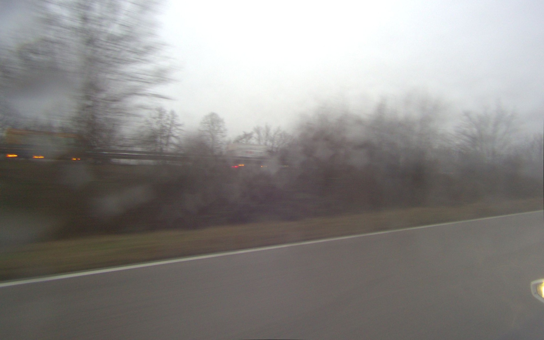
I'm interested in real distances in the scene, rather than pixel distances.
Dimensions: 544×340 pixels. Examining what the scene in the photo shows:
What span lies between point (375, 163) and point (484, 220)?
18.2 ft

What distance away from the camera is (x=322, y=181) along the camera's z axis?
1233 centimetres

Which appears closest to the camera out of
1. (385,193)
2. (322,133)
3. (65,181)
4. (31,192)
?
(31,192)

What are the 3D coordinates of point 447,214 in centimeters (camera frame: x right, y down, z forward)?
(650, 153, 1046)

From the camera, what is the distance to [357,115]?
48.6 feet

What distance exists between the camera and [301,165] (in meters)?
14.3

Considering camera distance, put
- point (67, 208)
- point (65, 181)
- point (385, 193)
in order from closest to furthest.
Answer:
point (67, 208), point (65, 181), point (385, 193)

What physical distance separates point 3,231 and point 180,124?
8336 millimetres

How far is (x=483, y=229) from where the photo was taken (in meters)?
7.59

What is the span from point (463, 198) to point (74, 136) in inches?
870

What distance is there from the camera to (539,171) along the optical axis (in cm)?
3000

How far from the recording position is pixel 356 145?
1423 cm

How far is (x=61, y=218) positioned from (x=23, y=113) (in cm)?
385

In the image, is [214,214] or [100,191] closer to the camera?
[100,191]

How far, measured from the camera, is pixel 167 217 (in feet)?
29.7

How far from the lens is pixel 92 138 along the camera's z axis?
36.4 ft

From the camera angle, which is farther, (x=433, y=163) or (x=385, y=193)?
(x=433, y=163)

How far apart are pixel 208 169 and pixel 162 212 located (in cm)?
220

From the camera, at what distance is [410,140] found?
16.9 m

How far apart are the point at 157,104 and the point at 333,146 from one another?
27.1 feet

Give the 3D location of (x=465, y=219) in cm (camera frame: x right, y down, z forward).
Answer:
(655, 155, 957)

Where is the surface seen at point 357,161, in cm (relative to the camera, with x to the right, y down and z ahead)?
(427, -54, 1421)

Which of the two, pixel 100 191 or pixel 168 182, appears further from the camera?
pixel 168 182
